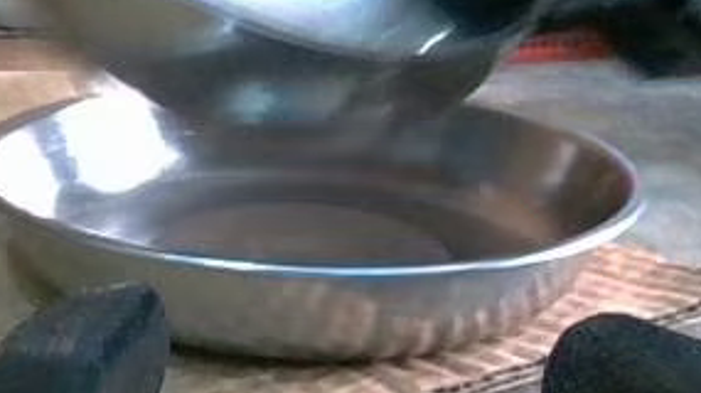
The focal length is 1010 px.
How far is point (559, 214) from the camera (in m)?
0.261
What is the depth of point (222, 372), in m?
0.201
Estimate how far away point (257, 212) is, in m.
0.289
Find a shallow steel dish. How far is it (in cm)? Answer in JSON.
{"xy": [411, 239], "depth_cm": 27.7}
